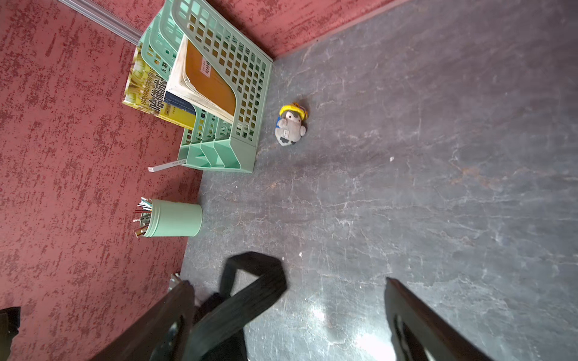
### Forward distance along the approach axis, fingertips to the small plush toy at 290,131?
37 centimeters

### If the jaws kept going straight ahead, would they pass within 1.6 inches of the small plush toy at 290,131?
Yes

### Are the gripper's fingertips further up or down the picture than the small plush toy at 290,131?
Down

